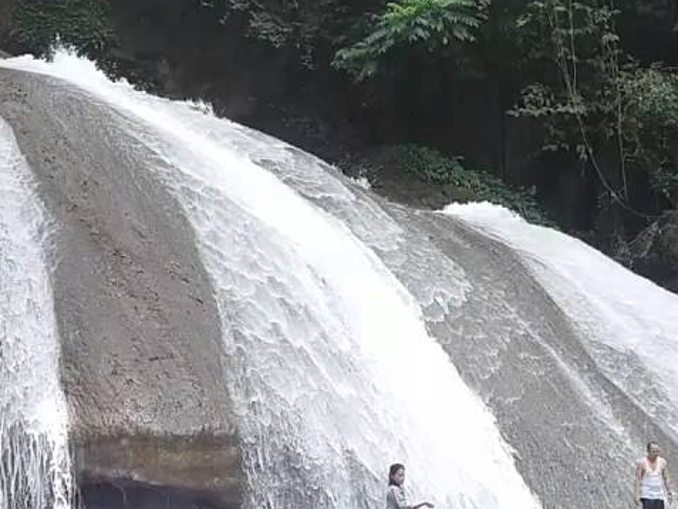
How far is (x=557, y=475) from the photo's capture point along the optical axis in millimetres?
15256

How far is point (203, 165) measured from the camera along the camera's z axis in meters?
18.7

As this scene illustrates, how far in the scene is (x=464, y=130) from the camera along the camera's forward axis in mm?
27266

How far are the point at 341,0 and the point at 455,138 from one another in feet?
13.4

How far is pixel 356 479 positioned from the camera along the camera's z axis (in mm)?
14138

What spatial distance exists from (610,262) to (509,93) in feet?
19.7

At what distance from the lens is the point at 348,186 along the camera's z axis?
2041 cm

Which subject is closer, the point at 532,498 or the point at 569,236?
the point at 532,498

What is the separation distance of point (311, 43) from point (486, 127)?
429 cm

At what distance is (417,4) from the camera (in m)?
25.3

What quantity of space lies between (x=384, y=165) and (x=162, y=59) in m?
6.03

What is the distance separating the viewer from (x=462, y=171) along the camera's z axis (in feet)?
85.4

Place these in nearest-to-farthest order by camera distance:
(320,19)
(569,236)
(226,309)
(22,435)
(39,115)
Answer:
(22,435) → (226,309) → (39,115) → (569,236) → (320,19)

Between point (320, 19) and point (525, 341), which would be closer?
point (525, 341)

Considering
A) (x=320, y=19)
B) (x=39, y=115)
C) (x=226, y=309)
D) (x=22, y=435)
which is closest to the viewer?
(x=22, y=435)

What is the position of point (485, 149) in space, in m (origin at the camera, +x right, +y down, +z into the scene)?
(3.15, -2.24, 26.95)

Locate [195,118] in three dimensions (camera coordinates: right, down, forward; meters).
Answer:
(-2.38, -2.29, 21.89)

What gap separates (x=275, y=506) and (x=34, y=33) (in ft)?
56.1

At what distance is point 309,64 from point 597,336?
11.6 meters

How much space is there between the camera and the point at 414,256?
1872cm

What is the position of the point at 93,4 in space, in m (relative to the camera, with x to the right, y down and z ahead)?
(-5.33, -5.48, 28.84)

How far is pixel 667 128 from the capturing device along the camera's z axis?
24.4 metres

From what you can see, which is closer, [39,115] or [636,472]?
[636,472]
